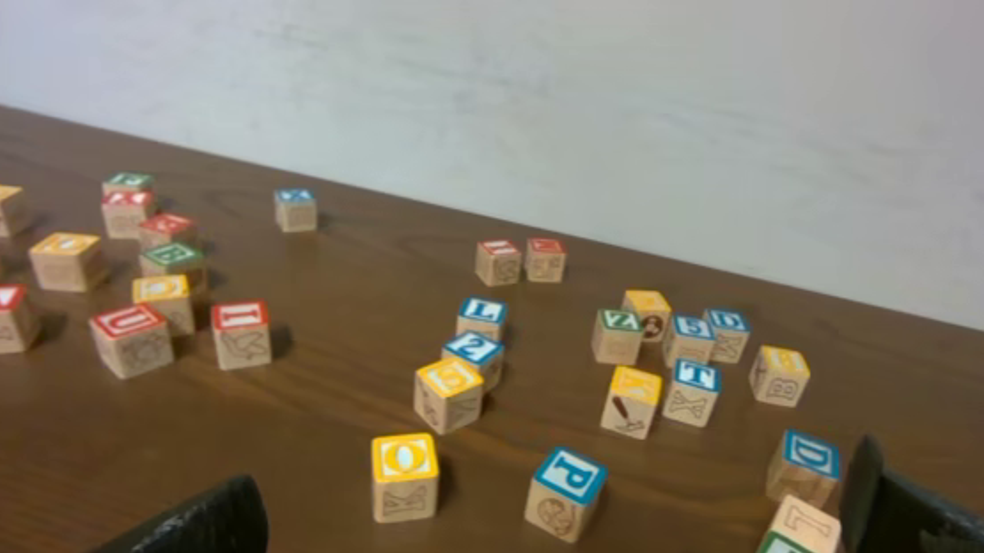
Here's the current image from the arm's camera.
Operator: If the picture were rotated 90 degrees clockwise, would the red-lettered cube seen at (242, 334) appear above or below the numbered cube seen at (568, 479)?
1: above 2: below
Robot: 1
Operator: Sweeping your eyes across the image from left to right, which do you reach first, the red-lettered cube seen at (242, 334) or the numbered cube seen at (568, 479)?
1: the red-lettered cube 2: the numbered cube
Robot: 1
